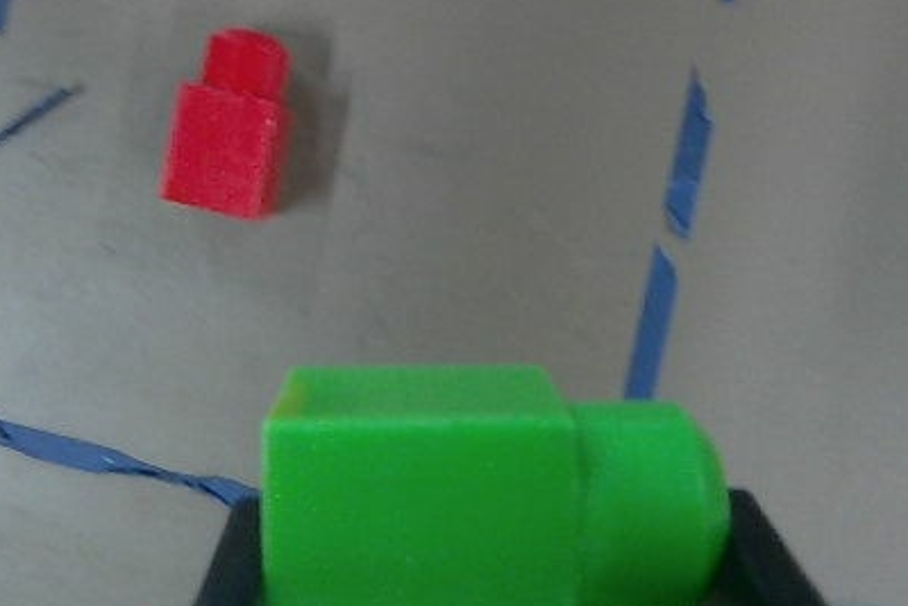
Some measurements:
What's the red block at pixel (232, 119)'s width? 34 millimeters
What is the longest dimension of the red block at pixel (232, 119)? 58 millimeters
Give an estimate of the distance between the green block at pixel (455, 511) and the red block at pixel (232, 119). 213 millimeters
Work out which of the red block at pixel (232, 119) and the green block at pixel (455, 511) is closer to the camera. the green block
